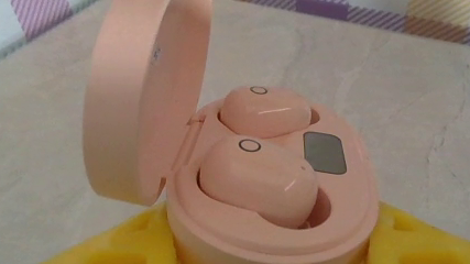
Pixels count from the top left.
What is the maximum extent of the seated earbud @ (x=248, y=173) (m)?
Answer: 0.020
